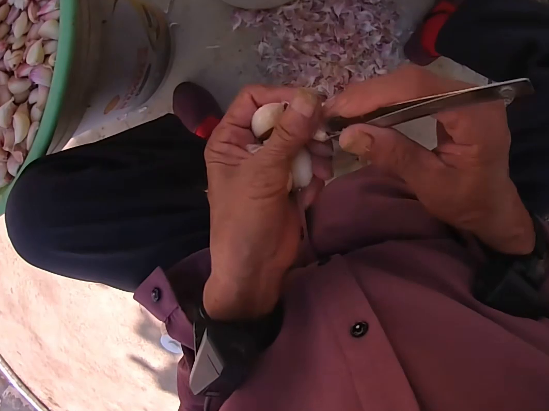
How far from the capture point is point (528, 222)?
0.177 metres

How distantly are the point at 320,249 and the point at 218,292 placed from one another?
12.5 centimetres

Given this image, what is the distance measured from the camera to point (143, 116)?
66.3 cm

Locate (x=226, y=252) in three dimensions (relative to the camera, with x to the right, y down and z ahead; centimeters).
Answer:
(-2.8, 2.7, 18.5)

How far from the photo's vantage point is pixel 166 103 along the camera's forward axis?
2.045 ft

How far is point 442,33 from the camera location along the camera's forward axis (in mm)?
433

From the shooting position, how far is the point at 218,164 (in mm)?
193

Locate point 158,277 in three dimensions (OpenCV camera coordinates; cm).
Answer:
(-10.2, 6.1, 25.8)

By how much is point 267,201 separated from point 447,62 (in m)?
0.621

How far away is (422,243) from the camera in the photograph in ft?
0.785

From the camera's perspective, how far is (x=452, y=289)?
0.615 feet

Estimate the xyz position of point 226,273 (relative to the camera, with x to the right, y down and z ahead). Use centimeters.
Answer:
(-3.0, 4.1, 19.1)

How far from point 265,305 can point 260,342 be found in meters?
0.030

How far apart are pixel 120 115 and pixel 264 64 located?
0.342 metres

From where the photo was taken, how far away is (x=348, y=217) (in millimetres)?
297

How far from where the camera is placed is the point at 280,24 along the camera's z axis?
1.837 ft
